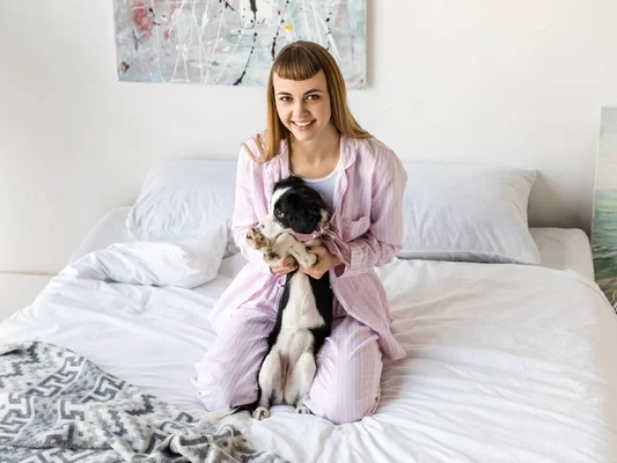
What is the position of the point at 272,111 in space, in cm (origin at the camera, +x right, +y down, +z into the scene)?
(-8, -26, 184)

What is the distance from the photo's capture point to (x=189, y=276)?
235cm

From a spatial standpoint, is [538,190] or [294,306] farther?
[538,190]

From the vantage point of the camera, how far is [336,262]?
1817mm

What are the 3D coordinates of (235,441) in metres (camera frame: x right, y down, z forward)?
(-0.14, 0.41, 1.62)

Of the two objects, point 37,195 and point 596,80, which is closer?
point 596,80

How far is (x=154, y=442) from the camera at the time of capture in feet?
5.23

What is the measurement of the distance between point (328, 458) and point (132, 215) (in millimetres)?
1377

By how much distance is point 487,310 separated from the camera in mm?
2161

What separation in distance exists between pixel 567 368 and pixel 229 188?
124cm

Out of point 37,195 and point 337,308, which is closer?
point 337,308

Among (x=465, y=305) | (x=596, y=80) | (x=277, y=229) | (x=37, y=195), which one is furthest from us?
(x=37, y=195)

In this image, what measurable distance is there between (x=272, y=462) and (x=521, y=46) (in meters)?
1.63

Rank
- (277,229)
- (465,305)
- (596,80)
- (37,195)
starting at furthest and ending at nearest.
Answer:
(37,195)
(596,80)
(465,305)
(277,229)

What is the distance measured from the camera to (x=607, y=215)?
265cm

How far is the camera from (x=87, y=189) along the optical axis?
3056 mm

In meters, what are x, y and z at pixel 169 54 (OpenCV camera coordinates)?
(-0.47, -0.59, 2.81)

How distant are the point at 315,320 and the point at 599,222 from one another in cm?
125

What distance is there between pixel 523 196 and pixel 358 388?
1.11m

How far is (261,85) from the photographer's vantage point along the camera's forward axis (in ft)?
9.14

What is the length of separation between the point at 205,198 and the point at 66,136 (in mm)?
669

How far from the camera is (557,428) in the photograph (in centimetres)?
164

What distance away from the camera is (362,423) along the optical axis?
1704 mm
